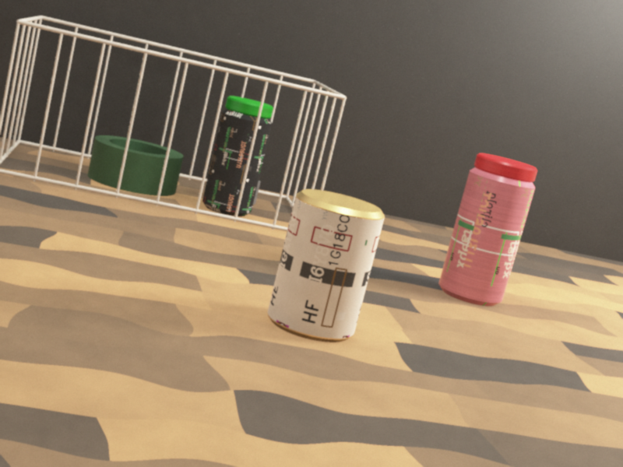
The jar at (237,156) — depth?
Options: 116 centimetres | 218 centimetres
116 centimetres
The spot at pixel (212,101) — depth?
Options: 266 centimetres | 138 centimetres
138 centimetres
The can at (325,265) — depth?
Options: 76 centimetres | 207 centimetres | 126 centimetres | 46 centimetres
76 centimetres
The spot at pixel (309,380) — depth?
Options: 69 centimetres | 47 centimetres | 22 centimetres | 32 centimetres
69 centimetres
The spot at pixel (309,455) — depth?
Options: 34 centimetres | 57 centimetres
57 centimetres
